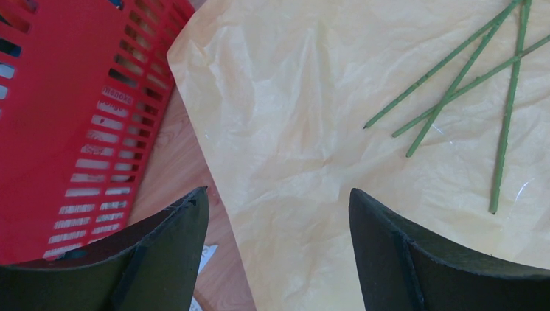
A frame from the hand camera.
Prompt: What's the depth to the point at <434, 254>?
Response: About 7.5 centimetres.

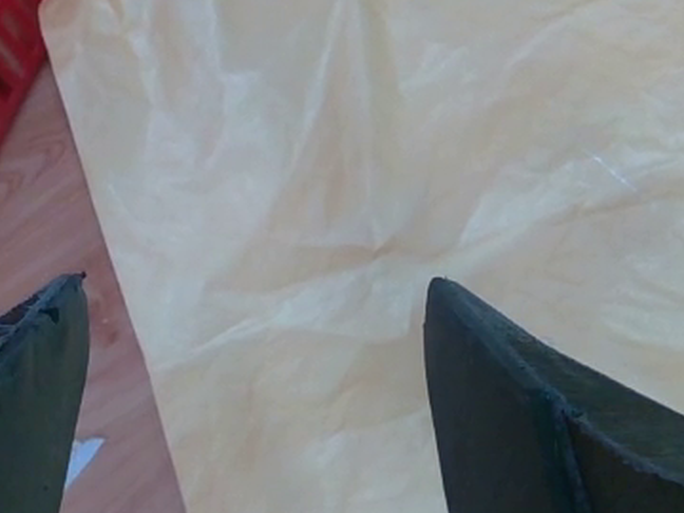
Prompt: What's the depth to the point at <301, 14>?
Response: About 40.2 centimetres.

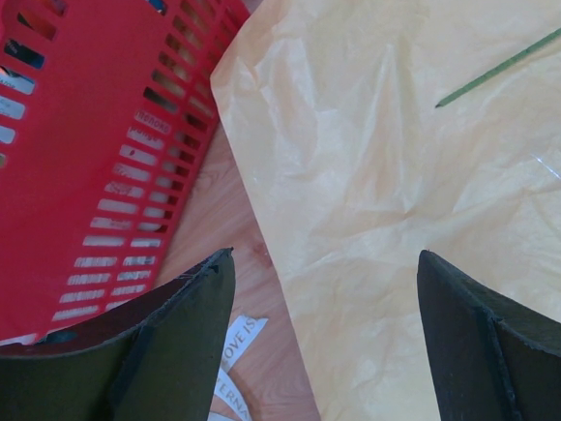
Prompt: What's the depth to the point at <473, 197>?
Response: About 30.7 centimetres.

